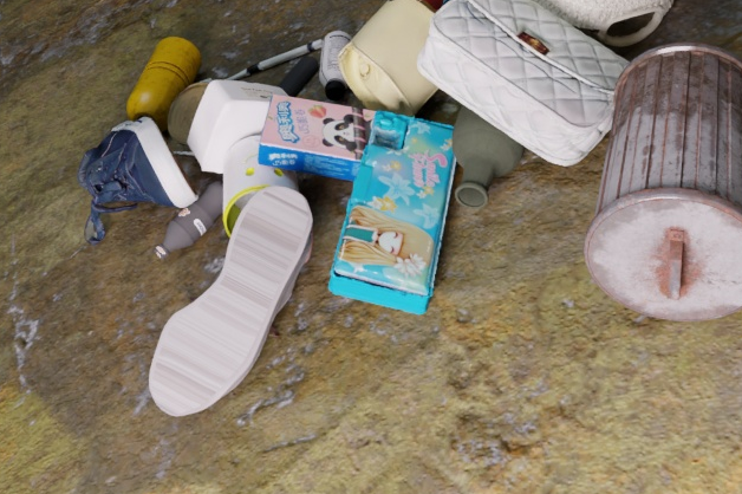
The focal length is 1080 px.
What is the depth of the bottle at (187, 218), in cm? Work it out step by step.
Edges: (155, 254), (222, 191)
Real span across the view ~ 10.4 cm
Apparent span = sqrt((222 - 155)**2 + (254 - 191)**2) = 92 px
Distance from the camera = focal length * real span / apparent span = 1080 * 10.4 / 92 = 122.1 cm
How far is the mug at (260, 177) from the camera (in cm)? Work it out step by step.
Edges: (222, 225), (294, 174)
Real span across the view ~ 9.4 cm
Apparent span = sqrt((294 - 222)**2 + (225 - 174)**2) = 88 px
Distance from the camera = focal length * real span / apparent span = 1080 * 9.4 / 88 = 115.4 cm
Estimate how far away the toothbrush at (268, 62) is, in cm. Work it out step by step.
Edges: (226, 79), (323, 42)
Real span across the view ~ 13.9 cm
Apparent span = sqrt((323 - 226)**2 + (79 - 42)**2) = 104 px
Distance from the camera = focal length * real span / apparent span = 1080 * 13.9 / 104 = 144.3 cm
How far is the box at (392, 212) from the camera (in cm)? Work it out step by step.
Edges: (419, 118), (377, 305)
Real span across the view ~ 18.3 cm
Apparent span = sqrt((419 - 377)**2 + (305 - 118)**2) = 192 px
Distance from the camera = focal length * real span / apparent span = 1080 * 18.3 / 192 = 102.9 cm
